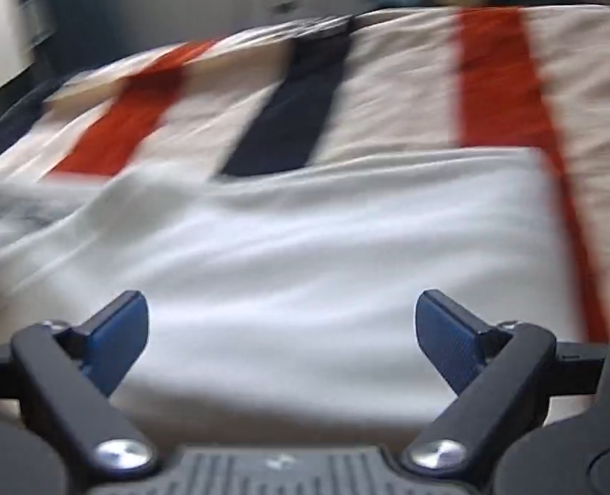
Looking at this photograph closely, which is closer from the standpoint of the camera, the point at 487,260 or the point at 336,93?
the point at 487,260

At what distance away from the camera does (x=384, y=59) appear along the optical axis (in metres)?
0.60

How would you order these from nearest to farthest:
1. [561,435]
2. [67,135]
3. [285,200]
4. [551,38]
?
[561,435] → [285,200] → [551,38] → [67,135]

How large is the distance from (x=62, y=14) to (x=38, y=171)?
1.55 meters

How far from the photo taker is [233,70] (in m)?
0.67

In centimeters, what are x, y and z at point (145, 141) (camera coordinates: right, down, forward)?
(-18.2, -11.8, 59.0)

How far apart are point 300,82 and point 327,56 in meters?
0.06

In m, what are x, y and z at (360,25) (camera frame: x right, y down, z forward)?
(0.076, -0.295, 0.676)

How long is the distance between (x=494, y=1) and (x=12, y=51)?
4.454 feet

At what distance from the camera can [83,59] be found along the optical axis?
1.84 metres

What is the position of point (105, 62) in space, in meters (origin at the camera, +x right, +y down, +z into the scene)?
(-0.745, -0.678, 1.831)

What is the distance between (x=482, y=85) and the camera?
49.8cm

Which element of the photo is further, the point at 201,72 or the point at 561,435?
the point at 201,72

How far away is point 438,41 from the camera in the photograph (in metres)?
0.59

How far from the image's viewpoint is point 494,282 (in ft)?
0.84

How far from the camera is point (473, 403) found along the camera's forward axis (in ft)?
0.24

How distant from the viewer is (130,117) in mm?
638

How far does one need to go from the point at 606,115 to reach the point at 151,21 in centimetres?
179.9

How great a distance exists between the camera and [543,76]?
18.73 inches

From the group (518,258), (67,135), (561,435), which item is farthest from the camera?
(67,135)

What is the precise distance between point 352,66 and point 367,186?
12.53 inches

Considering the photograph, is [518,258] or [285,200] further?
[285,200]

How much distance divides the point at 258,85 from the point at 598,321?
505 mm
